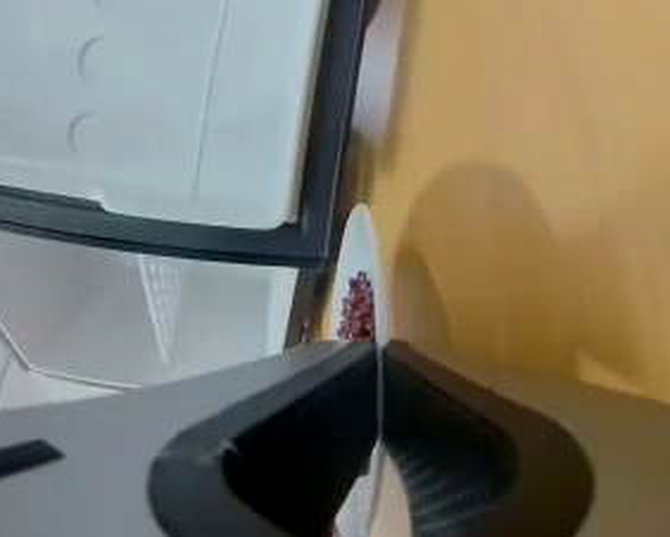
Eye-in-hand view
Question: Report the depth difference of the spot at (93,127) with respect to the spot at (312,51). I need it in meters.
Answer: About 0.035 m

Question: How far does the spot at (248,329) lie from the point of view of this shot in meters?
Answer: About 0.668 m

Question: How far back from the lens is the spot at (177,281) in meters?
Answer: About 0.693 m

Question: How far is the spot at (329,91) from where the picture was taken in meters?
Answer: About 0.248 m

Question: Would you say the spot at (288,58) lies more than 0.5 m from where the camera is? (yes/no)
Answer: No

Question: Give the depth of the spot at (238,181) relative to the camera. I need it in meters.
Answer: About 0.236 m

